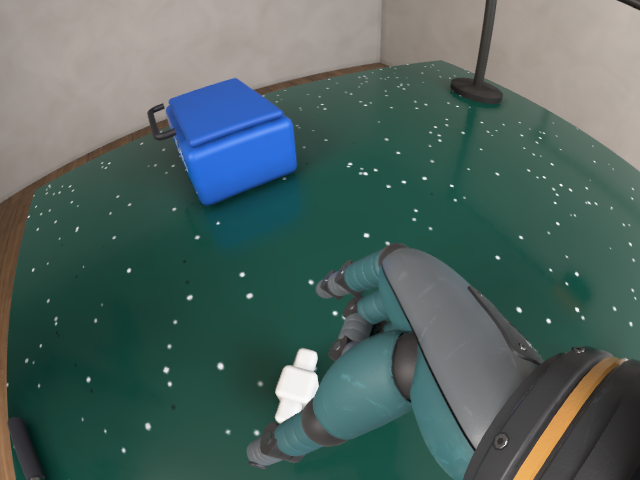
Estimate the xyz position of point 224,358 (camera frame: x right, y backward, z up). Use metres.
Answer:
(-0.090, -0.281, -0.111)

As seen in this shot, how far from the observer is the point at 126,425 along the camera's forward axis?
9.04 inches

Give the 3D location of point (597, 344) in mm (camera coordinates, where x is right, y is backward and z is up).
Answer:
(310, -255, -117)

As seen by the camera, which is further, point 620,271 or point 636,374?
point 620,271

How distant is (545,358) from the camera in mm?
257

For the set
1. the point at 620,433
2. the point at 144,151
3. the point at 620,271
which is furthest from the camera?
the point at 144,151

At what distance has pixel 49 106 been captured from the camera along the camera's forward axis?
1.74 metres

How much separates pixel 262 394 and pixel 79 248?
0.35 metres

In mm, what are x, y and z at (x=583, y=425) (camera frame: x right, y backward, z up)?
(48, -38, -34)

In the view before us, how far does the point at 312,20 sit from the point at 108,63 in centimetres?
179.3

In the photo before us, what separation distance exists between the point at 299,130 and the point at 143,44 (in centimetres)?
227.7

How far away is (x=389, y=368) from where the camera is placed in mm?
90

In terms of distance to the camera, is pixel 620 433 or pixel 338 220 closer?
pixel 620 433

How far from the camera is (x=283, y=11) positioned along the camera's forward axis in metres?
2.30

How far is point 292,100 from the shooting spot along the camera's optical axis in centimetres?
66.2

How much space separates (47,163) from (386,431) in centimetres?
302.3

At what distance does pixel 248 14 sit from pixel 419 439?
2892mm

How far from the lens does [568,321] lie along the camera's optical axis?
0.28m

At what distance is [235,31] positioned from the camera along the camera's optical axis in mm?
2229

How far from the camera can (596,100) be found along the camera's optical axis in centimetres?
142.8

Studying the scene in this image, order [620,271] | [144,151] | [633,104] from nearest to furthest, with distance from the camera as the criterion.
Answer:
[620,271] < [144,151] < [633,104]

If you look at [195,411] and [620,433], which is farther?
[195,411]

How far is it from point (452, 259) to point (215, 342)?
0.27 meters
